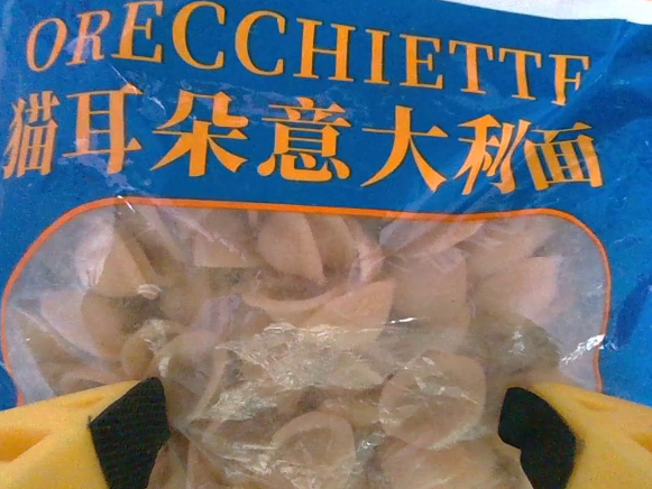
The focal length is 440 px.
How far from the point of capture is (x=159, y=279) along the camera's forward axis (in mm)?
91

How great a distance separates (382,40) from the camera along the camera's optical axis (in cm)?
9.1

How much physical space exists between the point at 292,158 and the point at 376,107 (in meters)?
0.021

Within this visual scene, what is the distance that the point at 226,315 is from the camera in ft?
0.300

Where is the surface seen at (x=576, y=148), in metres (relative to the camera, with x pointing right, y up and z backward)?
(0.055, 0.021, -0.096)

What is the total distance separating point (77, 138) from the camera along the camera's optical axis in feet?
0.290

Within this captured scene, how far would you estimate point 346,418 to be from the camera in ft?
0.308

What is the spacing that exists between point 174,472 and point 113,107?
0.077 metres

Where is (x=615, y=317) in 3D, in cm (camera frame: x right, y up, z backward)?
(6.4, -1.6, -9.5)

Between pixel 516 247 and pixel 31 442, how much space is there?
0.097m

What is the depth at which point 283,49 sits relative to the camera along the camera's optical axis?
0.295 feet

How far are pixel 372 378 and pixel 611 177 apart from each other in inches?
2.72

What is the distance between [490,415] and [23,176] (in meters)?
0.113

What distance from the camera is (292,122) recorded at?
89 millimetres

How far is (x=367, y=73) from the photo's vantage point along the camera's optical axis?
0.091m

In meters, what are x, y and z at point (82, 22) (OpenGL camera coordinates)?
(-0.050, 0.045, -0.090)

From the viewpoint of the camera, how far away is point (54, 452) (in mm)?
63

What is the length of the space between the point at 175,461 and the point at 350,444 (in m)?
0.037
